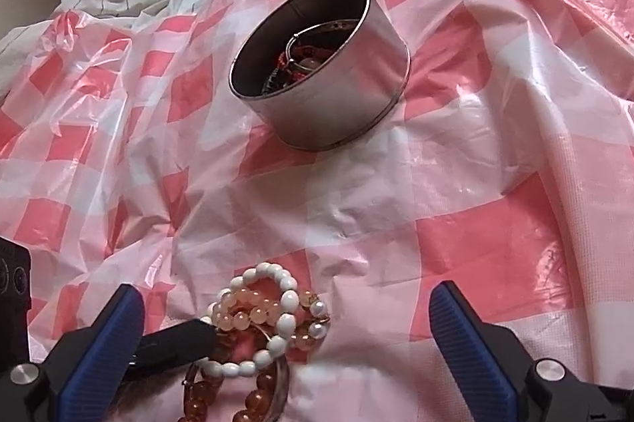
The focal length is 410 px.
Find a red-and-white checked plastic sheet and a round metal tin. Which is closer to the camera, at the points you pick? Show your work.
Red-and-white checked plastic sheet: at (551, 268), depth ~ 10.8 cm
Round metal tin: at (339, 108), depth ~ 20.8 cm
Comparison: 10.8 < 20.8
Answer: red-and-white checked plastic sheet
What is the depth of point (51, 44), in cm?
49.8
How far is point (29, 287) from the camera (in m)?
0.220
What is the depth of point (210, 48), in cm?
37.6
